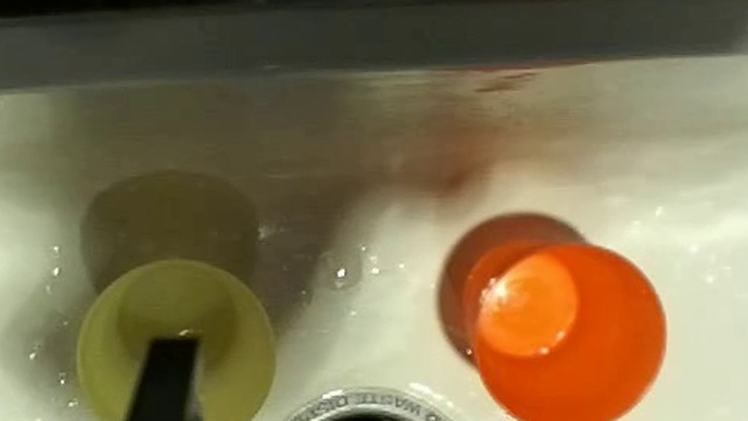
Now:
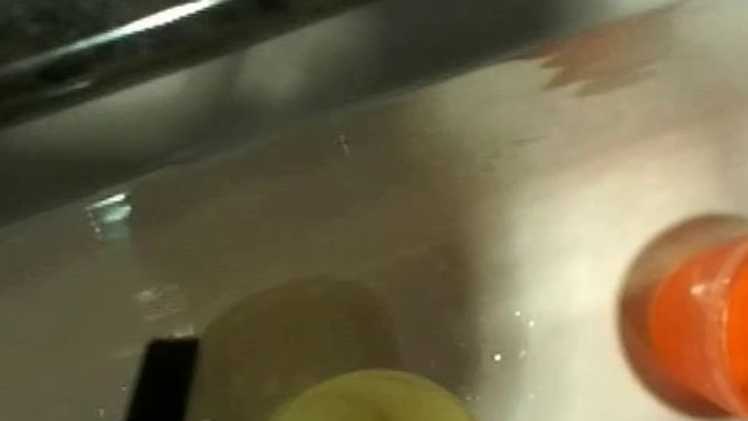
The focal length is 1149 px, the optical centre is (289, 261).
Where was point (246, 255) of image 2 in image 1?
[157, 140]
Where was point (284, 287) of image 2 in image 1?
[180, 174]
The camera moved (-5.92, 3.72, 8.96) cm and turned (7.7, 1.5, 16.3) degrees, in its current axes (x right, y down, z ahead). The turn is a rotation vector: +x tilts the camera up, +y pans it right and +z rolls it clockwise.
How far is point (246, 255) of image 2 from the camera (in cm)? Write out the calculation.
In image 1: (157, 140)
Lens distortion: small
Without the rotation = (157, 140) rotated by (-7.7, -1.5, -16.3) degrees = (120, 339)
Parallax in x = 120 − 246 = -126 px
Pixels from centre = 120 − 289 = -169 px
Depth = (focal length × move right − pixels from centre × move ahead) ÷ parallax = (1149 × (-5.92) − (-169) × 8.96) ÷ (-126) = (-6802.08 − (-1514.24)) ÷ (-126) = -5287.84 ÷ (-126) = 42.0 cm
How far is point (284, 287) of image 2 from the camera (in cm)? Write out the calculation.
In image 1: (180, 174)
Lens distortion: small
Without the rotation = (180, 174) rotated by (-7.7, -1.5, -16.3) degrees = (152, 365)
Parallax in x = 152 − 284 = -132 px
Pixels from centre = 152 − 289 = -137 px
Depth = (focal length × move right − pixels from centre × move ahead) ÷ parallax = (1149 × (-5.92) − (-137) × 8.96) ÷ (-132) = (-6802.08 − (-1227.52)) ÷ (-132) = -5574.56 ÷ (-132) = 42.2 cm
